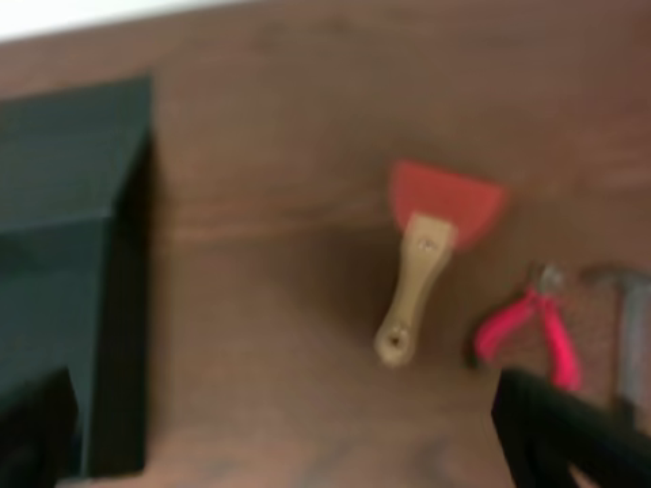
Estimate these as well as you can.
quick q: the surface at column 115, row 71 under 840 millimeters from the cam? Yep
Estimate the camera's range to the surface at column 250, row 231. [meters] Its depth is about 0.399 meters.
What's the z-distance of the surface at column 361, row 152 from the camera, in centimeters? The depth is 43.5 centimeters.
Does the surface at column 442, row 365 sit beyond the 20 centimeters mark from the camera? Yep
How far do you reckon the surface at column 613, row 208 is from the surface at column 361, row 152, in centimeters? Best guess: 22.3 centimeters.
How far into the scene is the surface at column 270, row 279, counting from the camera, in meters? Its depth is about 0.377 meters.
